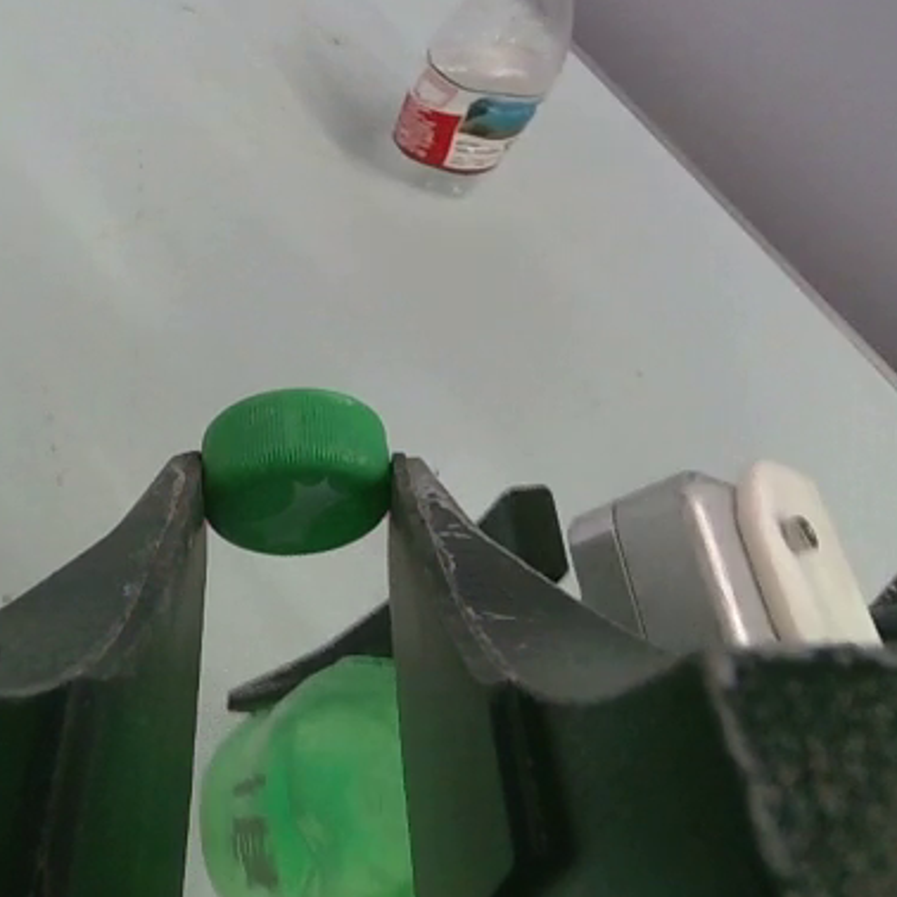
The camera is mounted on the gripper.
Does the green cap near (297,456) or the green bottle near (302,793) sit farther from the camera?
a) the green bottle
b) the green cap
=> a
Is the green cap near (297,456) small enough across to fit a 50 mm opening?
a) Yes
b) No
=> a
